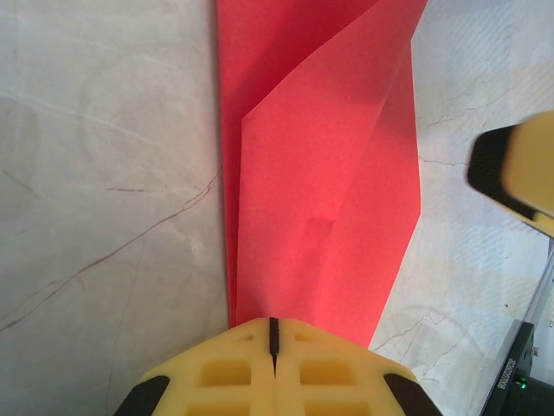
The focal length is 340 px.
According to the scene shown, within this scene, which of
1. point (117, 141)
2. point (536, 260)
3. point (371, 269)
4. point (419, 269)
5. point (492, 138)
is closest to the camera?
point (117, 141)

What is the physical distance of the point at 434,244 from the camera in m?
0.177

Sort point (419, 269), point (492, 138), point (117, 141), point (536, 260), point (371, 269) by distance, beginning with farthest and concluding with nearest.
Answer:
point (536, 260), point (419, 269), point (371, 269), point (492, 138), point (117, 141)

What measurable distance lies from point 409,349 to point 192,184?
0.487 ft

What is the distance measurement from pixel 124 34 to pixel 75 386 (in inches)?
2.59

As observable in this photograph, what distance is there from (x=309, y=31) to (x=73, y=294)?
0.087m

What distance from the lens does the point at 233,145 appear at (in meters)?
0.081

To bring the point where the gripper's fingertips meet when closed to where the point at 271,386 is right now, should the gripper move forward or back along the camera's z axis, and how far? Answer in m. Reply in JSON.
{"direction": "back", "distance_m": 0.034}

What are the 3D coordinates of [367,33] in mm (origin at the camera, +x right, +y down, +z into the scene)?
(32, -59, 114)

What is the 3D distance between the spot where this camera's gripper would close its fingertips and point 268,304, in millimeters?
9

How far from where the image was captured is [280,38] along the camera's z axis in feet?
0.289

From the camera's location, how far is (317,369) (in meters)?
0.070

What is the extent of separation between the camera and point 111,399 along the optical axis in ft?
0.222

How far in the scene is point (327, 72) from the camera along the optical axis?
4.02 inches

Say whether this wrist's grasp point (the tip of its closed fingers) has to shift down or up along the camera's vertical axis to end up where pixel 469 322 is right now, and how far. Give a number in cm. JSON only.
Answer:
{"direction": "down", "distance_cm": 4.6}

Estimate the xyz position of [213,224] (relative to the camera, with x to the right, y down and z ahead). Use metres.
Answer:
(-0.014, 0.004, 0.080)

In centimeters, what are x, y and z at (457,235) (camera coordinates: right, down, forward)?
(11.0, 1.6, 20.1)

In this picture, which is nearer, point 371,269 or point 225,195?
point 225,195

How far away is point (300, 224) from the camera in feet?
0.330

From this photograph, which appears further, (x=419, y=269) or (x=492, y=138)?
(x=419, y=269)

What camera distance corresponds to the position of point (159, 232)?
0.071m

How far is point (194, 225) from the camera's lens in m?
0.077

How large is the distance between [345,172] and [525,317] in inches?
16.71

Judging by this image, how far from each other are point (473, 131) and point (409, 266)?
0.101 meters

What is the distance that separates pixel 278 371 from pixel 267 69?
0.229 feet

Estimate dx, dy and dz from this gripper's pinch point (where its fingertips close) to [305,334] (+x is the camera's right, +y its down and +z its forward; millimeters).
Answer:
(7, -6, -13)

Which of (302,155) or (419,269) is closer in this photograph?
(302,155)
